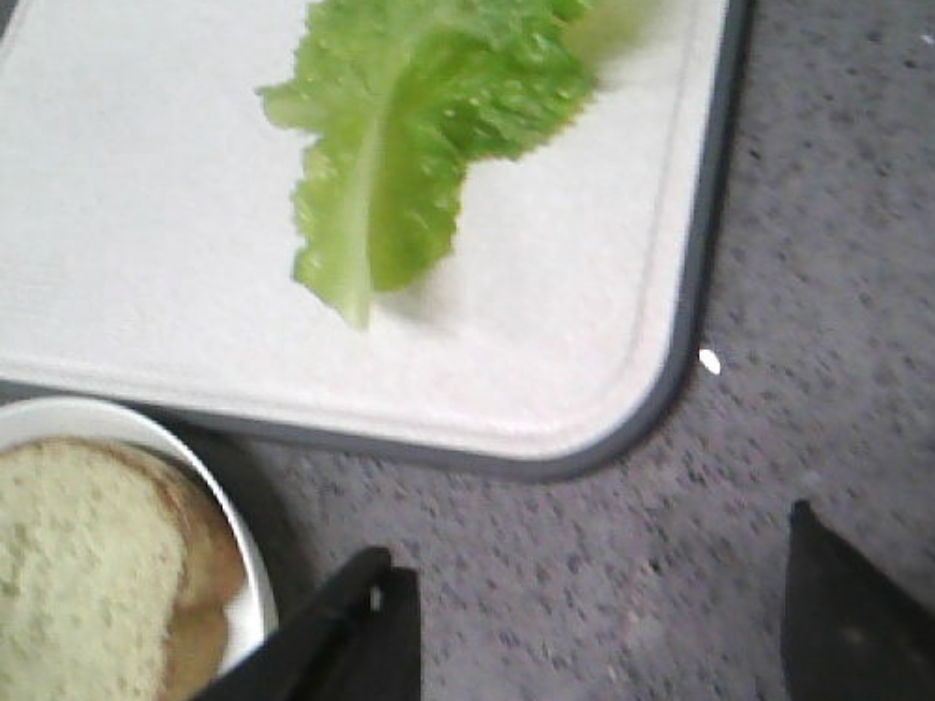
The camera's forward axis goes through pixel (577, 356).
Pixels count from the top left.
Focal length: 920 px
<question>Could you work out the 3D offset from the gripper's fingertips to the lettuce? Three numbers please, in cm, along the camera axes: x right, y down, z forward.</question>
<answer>(-4.7, -12.3, 17.3)</answer>
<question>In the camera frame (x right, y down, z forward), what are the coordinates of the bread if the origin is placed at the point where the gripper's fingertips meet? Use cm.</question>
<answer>(-13.3, 2.3, 14.2)</answer>
